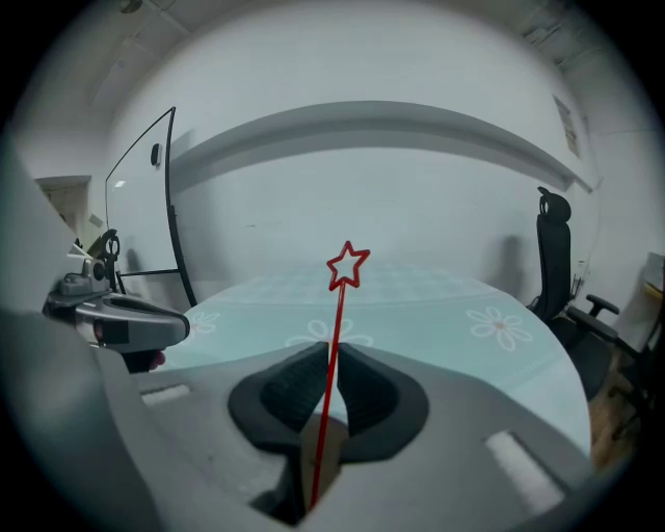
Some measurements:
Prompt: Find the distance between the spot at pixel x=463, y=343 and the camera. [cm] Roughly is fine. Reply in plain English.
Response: It's roughly 23 centimeters from the lens.

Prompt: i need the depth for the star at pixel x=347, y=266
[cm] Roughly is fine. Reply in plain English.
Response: Roughly 72 centimeters.

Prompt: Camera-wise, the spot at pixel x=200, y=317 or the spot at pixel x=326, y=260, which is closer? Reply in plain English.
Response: It looks like the spot at pixel x=200, y=317 is nearer.

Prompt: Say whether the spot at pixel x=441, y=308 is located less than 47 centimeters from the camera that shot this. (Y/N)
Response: Y

